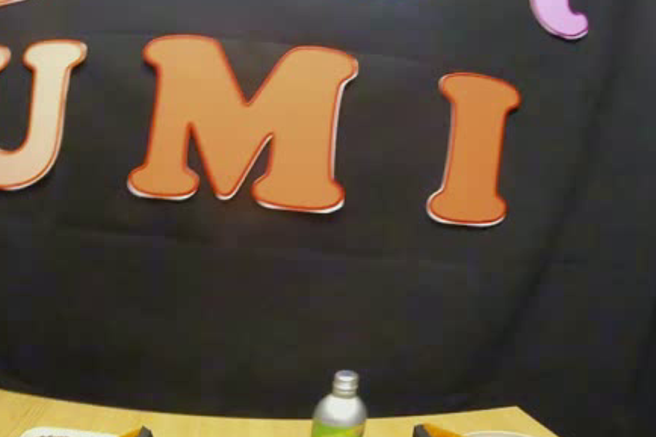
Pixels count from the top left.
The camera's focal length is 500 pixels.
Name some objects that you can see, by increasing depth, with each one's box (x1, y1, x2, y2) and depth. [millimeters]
- orange letter: [128, 35, 358, 213]; 801 mm
- orange letter: [426, 73, 520, 227]; 844 mm

